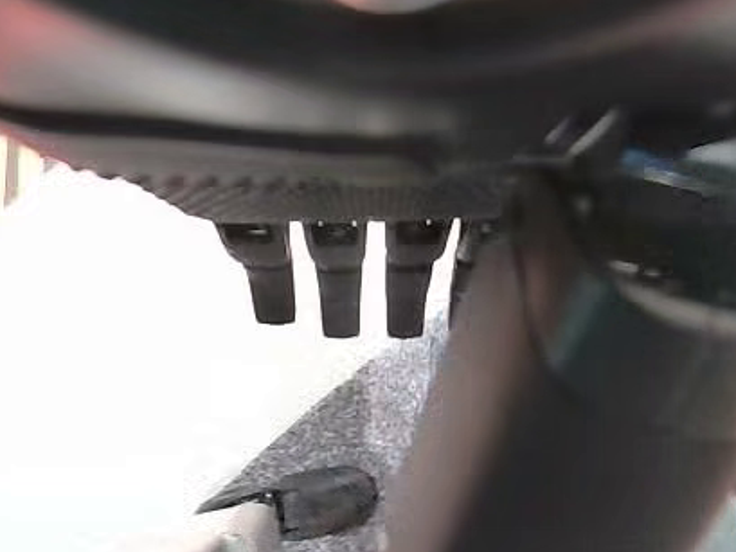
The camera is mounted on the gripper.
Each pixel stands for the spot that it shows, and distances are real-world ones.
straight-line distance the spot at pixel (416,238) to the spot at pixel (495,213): 6.7 cm
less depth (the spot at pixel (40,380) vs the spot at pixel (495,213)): the spot at pixel (495,213)
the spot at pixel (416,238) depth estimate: 13.8 cm
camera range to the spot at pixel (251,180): 7.0 cm
